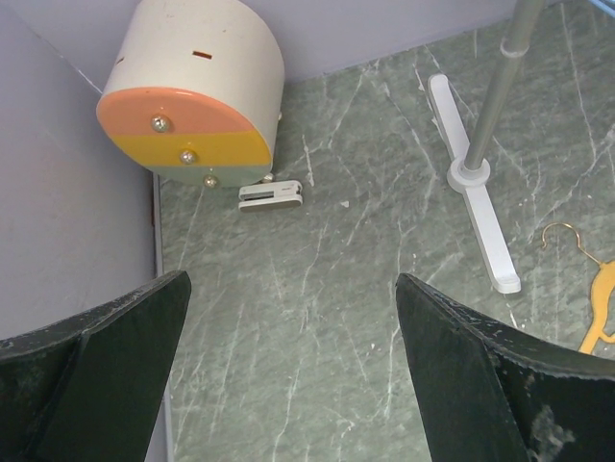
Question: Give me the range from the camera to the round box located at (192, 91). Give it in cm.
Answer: About 42.7 cm

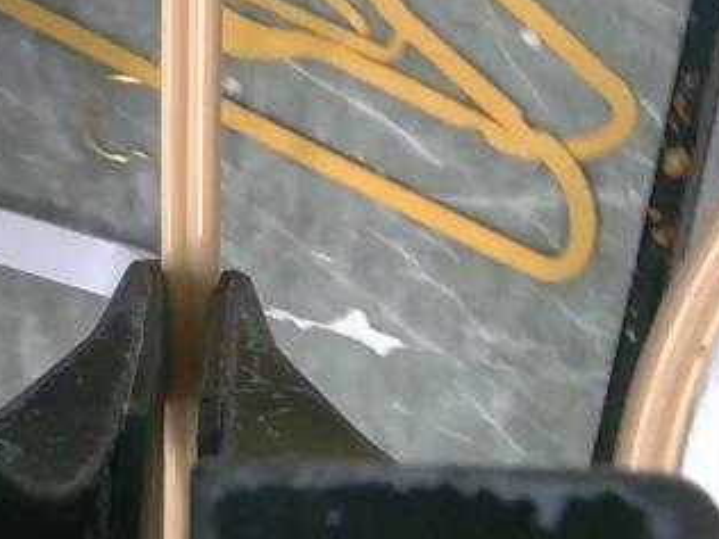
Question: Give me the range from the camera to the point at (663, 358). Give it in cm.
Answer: About 15.1 cm

